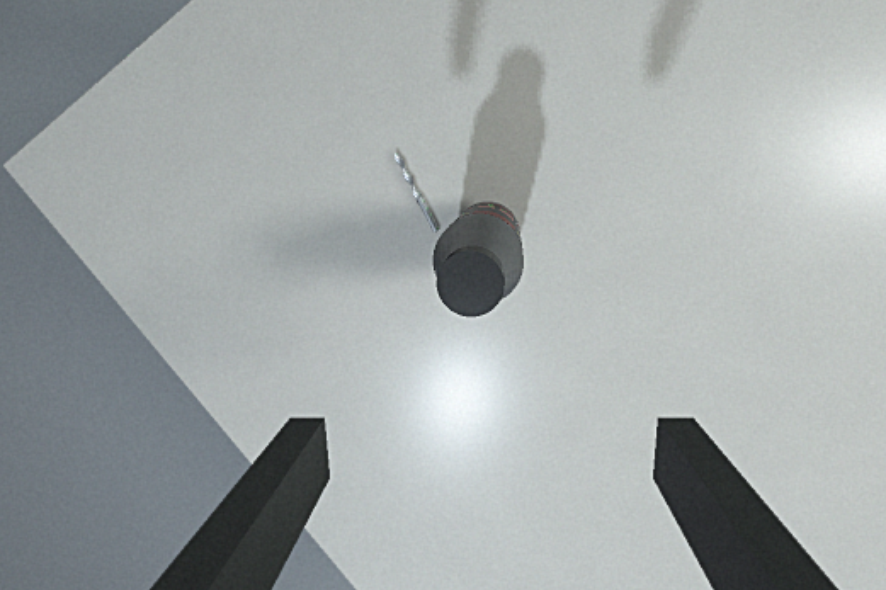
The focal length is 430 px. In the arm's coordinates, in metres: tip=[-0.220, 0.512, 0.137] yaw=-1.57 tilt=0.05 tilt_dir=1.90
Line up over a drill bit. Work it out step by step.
Drill bit: pixel (417, 194)
Where the gripper would land: (502, 280)
Offset right in the image ≈ -0.065 m
Offset up in the image ≈ 0.069 m
Image right, in the arm's axes = (cos(yaw), sin(yaw)) = (cos(-1.57), sin(-1.57)) = (0.001, -1.000)
Image up, in the arm's axes = (-sin(yaw), cos(yaw)) = (1.000, 0.001)
Move = offset right × image right + offset up × image up = -0.065 × (0.001, -1.000) + 0.069 × (1.000, 0.001) = (0.069, 0.065) m
New position = tip + move = (-0.220, 0.512) + (0.069, 0.065) = (-0.151, 0.577) m
Length of the move = √(0.069² + 0.065²) = 0.095 m
Lined up before moving (within 0.02 m)? 0.095 ≥ 0.02, so no
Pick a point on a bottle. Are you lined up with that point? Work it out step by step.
Bottle: pixel (475, 267)
Where the gripper would land: (502, 280)
Offset right in the image ≈ -0.009 m
Offset up in the image ≈ 0.046 m
Image right, in the arm's axes = (cos(yaw), sin(yaw)) = (cos(-1.57), sin(-1.57)) = (0.001, -1.000)
Image up, in the arm's axes = (-sin(yaw), cos(yaw)) = (1.000, 0.001)
Move = offset right × image right + offset up × image up = -0.009 × (0.001, -1.000) + 0.046 × (1.000, 0.001) = (0.046, 0.009) m
New position = tip + move = (-0.220, 0.512) + (0.046, 0.009) = (-0.174, 0.521) m
Length of the move = √(0.046² + 0.009²) = 0.047 m
Lined up (within 0.02 m)? 0.047 ≥ 0.02, so no
